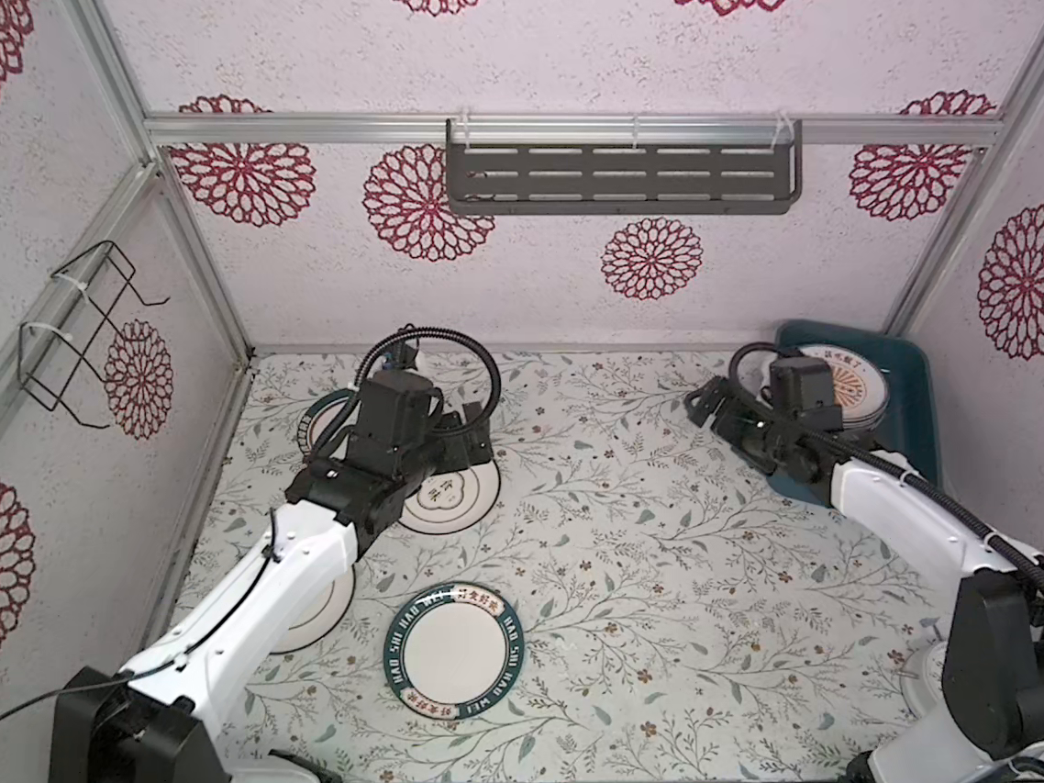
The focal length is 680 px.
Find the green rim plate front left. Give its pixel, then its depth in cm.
(452, 631), 90.7 cm
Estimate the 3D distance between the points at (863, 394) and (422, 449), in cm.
80.2
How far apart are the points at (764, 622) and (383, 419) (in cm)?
60.8
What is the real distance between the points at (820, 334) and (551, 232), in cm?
51.7
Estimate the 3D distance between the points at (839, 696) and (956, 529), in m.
0.426
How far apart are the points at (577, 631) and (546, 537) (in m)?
0.150
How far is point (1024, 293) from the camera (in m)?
0.954
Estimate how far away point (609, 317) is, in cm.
125.3
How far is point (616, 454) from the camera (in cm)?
110.0
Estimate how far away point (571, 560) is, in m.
0.976
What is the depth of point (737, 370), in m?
0.770
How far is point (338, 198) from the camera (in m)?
1.055
